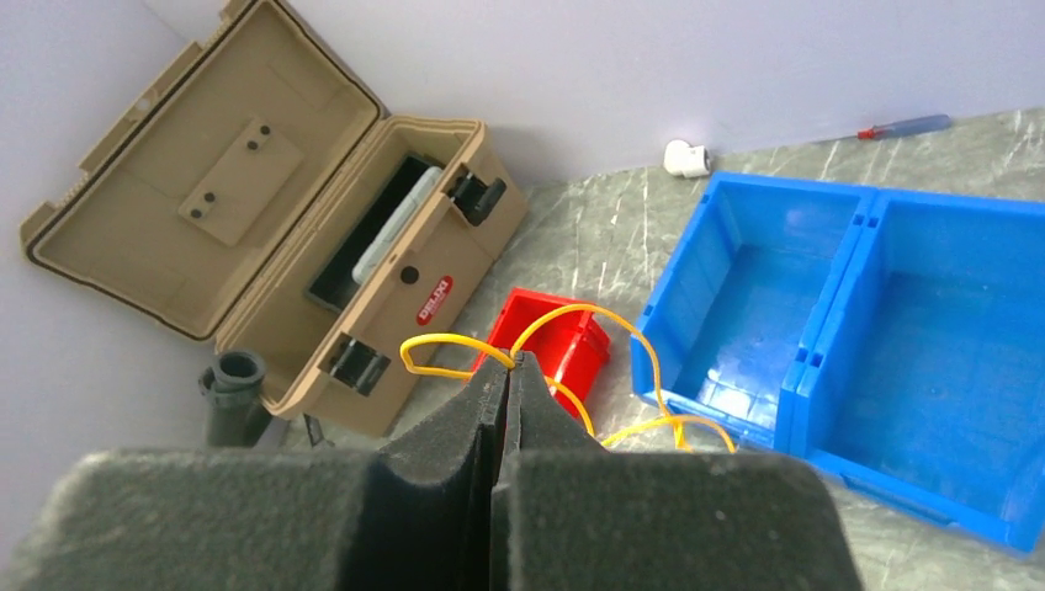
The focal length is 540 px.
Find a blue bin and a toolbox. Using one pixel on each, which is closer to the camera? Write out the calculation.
Blue bin: at (731, 320), depth ≈ 58.0 cm
Toolbox: at (295, 221), depth ≈ 80.0 cm
Comparison: 58.0 < 80.0
Closer to the camera: blue bin
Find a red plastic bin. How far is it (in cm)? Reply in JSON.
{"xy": [585, 350], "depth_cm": 58.8}
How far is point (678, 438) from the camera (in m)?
0.541
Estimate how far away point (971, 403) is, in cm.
43.9
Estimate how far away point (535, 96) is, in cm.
72.7
